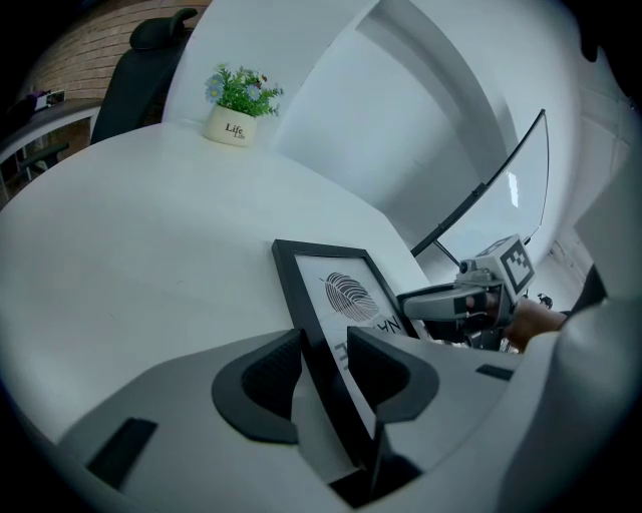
Q1. From this vantage point, how far off is the point at x=223, y=307, in inches?
A1. ~3.6 inches

Q2. Judge whether the point at x=210, y=336 lies more than 1.6 inches away from the camera.
A2. yes

Q3. Okay, the point at x=273, y=330 versus the point at x=433, y=170: which one's closer to the camera?
A3. the point at x=273, y=330

Q4. which is deeper the point at x=272, y=296 or the point at x=429, y=140
A4. the point at x=429, y=140

Q5. Next, the distance between the point at x=356, y=180 and the point at x=210, y=336. Use inches.
A5. ~29.7 inches

